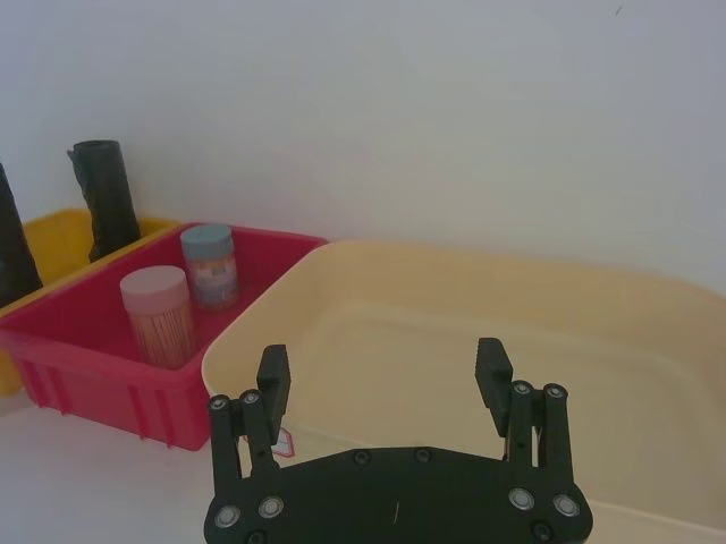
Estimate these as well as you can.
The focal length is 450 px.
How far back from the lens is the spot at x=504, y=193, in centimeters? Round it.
about 41 cm
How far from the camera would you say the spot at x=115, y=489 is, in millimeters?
about 280 mm
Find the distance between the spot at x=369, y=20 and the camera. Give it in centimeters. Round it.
about 38 cm
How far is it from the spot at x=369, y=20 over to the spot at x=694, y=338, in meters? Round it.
about 0.38 m
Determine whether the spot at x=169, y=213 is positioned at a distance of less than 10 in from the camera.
no
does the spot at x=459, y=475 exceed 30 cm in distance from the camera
no
